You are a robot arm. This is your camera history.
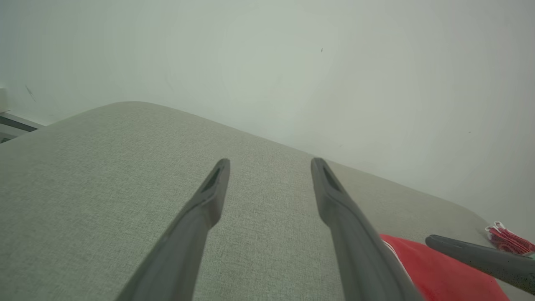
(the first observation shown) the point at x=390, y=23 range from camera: 52.5 centimeters.
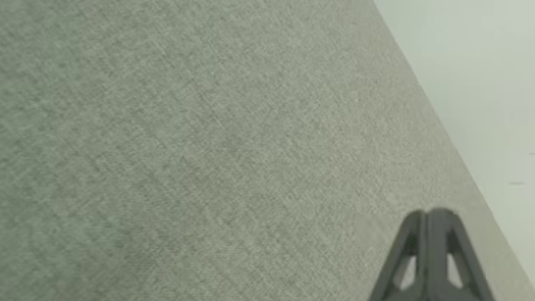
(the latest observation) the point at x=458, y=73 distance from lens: 55.7 centimeters.
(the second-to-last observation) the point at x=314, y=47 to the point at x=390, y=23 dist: 21.0 centimeters.
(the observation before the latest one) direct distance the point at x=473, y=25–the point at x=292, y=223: 74.1 centimeters.
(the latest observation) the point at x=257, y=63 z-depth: 26.2 centimeters.
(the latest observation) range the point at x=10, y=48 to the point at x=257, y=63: 11.2 centimeters.
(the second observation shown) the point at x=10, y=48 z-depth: 17.5 centimeters.
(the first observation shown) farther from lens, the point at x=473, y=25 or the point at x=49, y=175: The point at x=473, y=25.
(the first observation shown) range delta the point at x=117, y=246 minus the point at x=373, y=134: -48.2 centimeters.
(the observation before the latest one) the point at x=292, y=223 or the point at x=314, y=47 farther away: The point at x=314, y=47.
